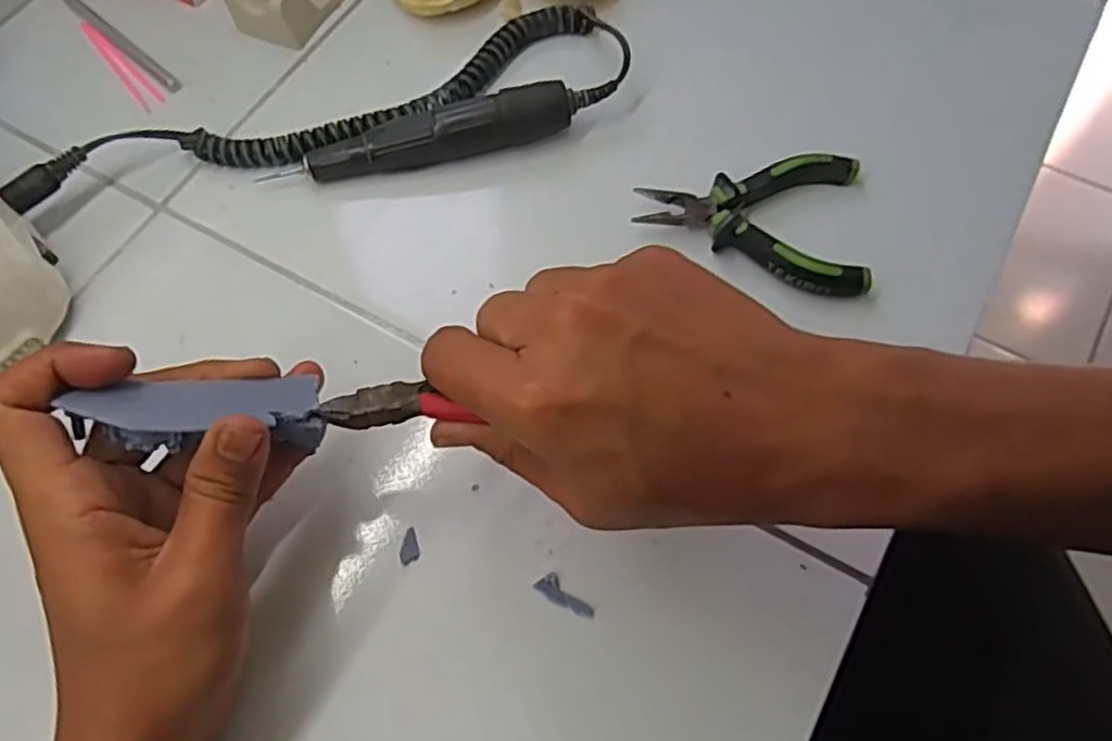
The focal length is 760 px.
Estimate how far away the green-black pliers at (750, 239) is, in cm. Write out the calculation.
Edge pixels: (639, 188), (848, 186)
Physical span across the line of sight ~ 10.9 cm
Span in pixels = sqrt((848 - 639)**2 + (188 - 186)**2) = 209 px
Depth = focal length * physical span / span in pixels = 760 * 10.9 / 209 = 39.6 cm
